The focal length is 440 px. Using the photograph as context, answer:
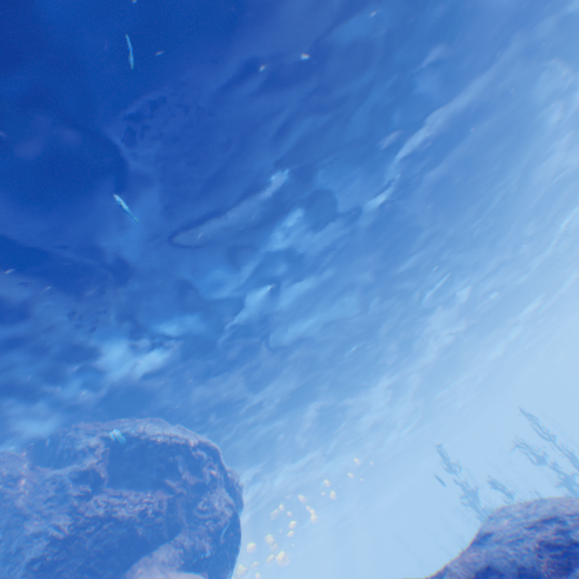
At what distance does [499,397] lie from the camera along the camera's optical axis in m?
60.3

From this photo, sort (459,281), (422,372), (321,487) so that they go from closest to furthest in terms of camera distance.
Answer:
(459,281)
(422,372)
(321,487)

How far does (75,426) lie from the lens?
39.5ft

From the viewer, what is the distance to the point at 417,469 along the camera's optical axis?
62099mm

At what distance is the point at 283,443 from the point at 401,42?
19.7 meters

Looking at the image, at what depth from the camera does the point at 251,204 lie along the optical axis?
10.4 metres

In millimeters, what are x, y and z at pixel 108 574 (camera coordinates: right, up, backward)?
(-4063, -6250, -9940)

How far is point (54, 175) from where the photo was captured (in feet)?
23.4

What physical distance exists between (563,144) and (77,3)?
62.3 feet

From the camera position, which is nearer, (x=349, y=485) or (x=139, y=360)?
(x=139, y=360)

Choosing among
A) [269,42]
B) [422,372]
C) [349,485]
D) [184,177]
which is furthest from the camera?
[349,485]

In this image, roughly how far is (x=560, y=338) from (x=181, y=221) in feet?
187

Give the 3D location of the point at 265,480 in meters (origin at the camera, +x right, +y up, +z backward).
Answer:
(-1.57, -10.91, -26.47)

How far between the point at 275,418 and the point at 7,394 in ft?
41.7

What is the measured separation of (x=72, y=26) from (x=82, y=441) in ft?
31.3

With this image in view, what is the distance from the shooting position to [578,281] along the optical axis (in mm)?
38898

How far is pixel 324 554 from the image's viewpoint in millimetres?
68571

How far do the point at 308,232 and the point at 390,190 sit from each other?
3061 mm

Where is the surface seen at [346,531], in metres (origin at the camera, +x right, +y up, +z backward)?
(7.37, -32.86, -64.52)

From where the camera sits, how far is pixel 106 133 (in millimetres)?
7166

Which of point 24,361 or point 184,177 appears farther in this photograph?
point 24,361

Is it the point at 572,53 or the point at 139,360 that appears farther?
the point at 572,53

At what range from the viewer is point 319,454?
29.3 meters
